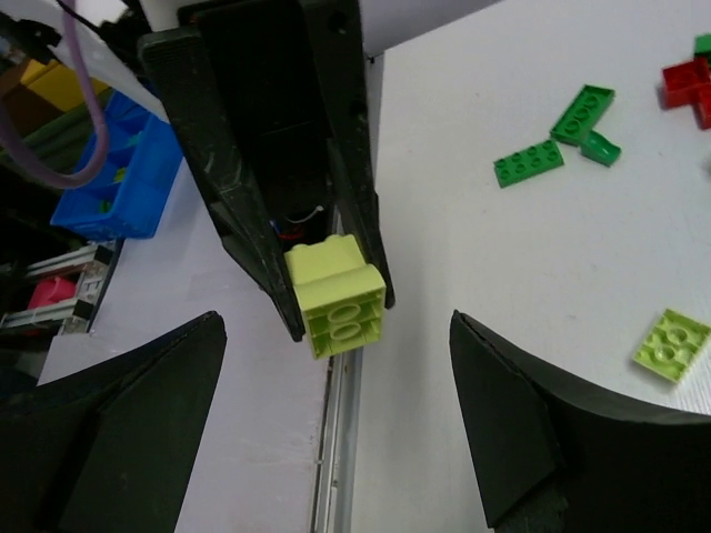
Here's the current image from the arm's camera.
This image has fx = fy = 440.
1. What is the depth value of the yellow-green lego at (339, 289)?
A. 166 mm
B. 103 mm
A. 166 mm
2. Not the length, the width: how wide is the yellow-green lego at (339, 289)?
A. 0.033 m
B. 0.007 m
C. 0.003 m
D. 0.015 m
A. 0.033 m
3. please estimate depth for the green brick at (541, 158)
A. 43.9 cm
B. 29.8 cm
A. 43.9 cm
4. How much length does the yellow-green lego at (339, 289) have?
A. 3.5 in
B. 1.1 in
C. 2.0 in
C. 2.0 in
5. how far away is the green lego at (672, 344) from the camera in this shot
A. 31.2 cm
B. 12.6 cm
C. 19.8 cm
A. 31.2 cm
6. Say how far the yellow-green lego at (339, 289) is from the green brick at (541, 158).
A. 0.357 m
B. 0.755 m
A. 0.357 m
